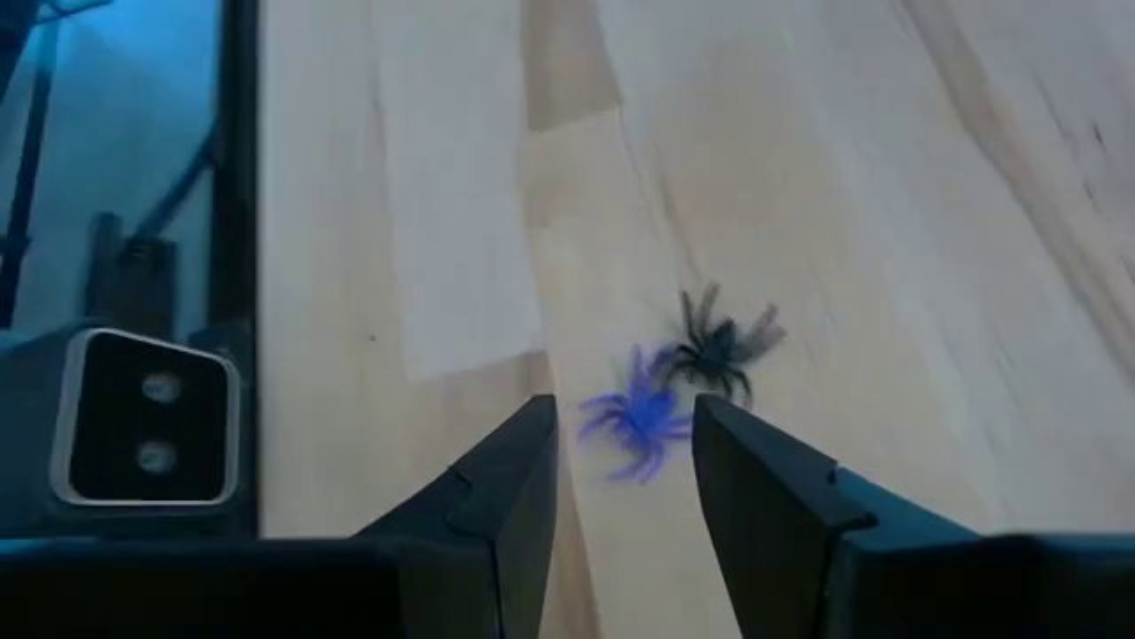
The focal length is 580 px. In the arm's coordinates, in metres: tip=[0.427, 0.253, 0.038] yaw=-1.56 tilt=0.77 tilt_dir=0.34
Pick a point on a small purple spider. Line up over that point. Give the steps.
Small purple spider: pixel (641, 418)
Where the gripper would land: (667, 447)
Gap right in the image ≈ -0.007 m
Gap up in the image ≈ 0.007 m
Image right, in the arm's axes = (cos(yaw), sin(yaw)) = (cos(-1.56), sin(-1.56)) = (0.011, -1.000)
Image up, in the arm's axes = (-sin(yaw), cos(yaw)) = (1.000, 0.011)
Move = gap right × image right + gap up × image up = -0.007 × (0.011, -1.000) + 0.007 × (1.000, 0.011) = (0.007, 0.007) m
New position = tip + move = (0.427, 0.253) + (0.007, 0.007) = (0.434, 0.260) m
Distance to move = √(0.007² + 0.007²) = 0.010 m
Lined up before moving (within 0.02 m)? 0.010 < 0.02, so yes
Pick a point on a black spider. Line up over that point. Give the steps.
Black spider: pixel (719, 352)
Where the gripper would land: (667, 447)
Gap right in the image ≈ 0.014 m
Gap up in the image ≈ 0.023 m
Image right, in the arm's axes = (cos(yaw), sin(yaw)) = (cos(-1.56), sin(-1.56)) = (0.011, -1.000)
Image up, in the arm's axes = (-sin(yaw), cos(yaw)) = (1.000, 0.011)
Move = gap right × image right + gap up × image up = 0.014 × (0.011, -1.000) + 0.023 × (1.000, 0.011) = (0.023, -0.014) m
New position = tip + move = (0.427, 0.253) + (0.023, -0.014) = (0.450, 0.239) m
Distance to move = √(0.023² + (-0.014)²) = 0.027 m
Lined up before moving (within 0.02 m)? 0.027 ≥ 0.02, so no
